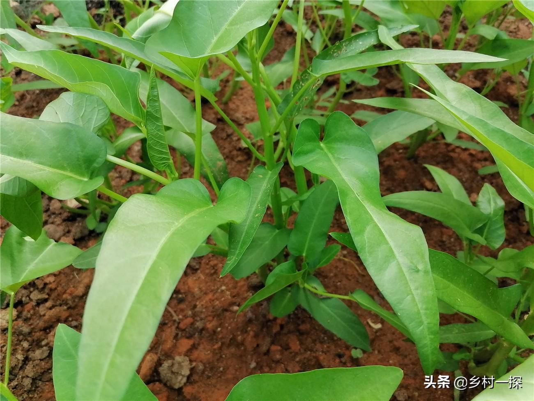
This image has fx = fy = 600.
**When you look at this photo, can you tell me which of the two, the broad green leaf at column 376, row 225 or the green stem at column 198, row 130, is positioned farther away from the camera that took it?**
green stem

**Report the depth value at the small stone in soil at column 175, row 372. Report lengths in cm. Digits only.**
35.8

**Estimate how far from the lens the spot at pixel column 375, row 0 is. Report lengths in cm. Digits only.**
39.1

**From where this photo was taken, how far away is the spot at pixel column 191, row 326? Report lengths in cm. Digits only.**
38.5

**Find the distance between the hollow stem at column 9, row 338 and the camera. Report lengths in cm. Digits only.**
29.7

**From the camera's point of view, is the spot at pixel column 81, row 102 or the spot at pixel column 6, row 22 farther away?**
spot at pixel column 6, row 22

